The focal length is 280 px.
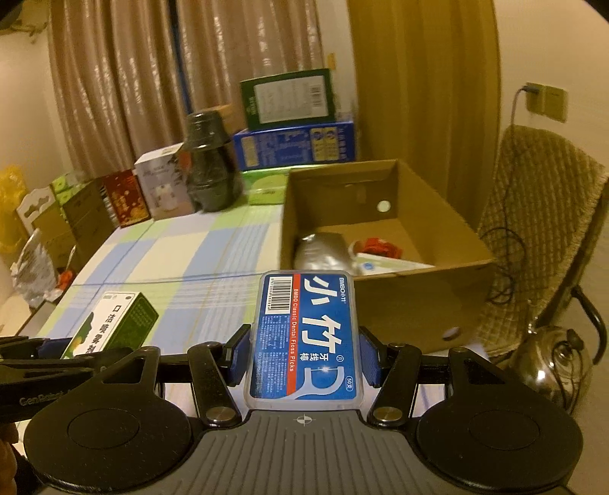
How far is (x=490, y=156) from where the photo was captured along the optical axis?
757mm

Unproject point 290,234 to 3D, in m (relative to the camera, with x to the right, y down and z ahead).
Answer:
(-0.016, -0.041, 0.392)

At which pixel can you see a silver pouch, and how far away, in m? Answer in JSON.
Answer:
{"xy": [324, 253], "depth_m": 0.378}

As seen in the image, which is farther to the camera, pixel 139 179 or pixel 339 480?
pixel 139 179

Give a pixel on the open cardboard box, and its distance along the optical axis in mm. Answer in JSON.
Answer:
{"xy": [385, 301], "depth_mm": 244}

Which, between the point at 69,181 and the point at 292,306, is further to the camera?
the point at 69,181

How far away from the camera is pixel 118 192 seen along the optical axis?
64.0 cm

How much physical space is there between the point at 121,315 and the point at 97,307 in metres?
0.040

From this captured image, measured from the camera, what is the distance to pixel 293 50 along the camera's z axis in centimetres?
119.7

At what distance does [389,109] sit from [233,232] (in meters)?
0.542

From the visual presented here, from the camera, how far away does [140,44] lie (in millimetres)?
1061

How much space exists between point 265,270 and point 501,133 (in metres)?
0.862

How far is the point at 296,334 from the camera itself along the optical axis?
0.119 m

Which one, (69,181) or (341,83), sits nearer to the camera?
(341,83)

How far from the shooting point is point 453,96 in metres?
0.653

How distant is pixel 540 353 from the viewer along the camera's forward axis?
0.400m

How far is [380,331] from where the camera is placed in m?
0.267

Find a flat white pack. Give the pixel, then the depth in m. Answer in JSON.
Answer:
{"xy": [388, 265], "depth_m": 0.368}

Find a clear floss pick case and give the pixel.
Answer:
[306,335]

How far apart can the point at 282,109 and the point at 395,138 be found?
1.225 feet

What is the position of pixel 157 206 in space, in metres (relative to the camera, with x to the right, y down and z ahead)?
(-0.388, -0.154, 0.682)
